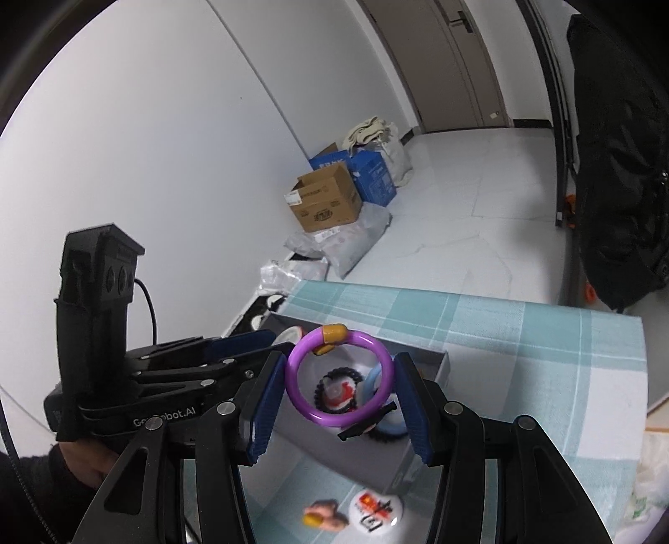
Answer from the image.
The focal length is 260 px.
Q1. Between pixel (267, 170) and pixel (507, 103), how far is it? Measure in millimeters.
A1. 1950

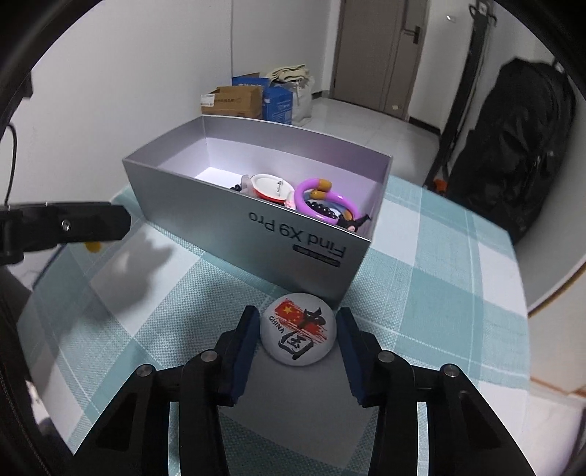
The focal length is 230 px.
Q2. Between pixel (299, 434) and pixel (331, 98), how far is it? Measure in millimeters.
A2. 2661

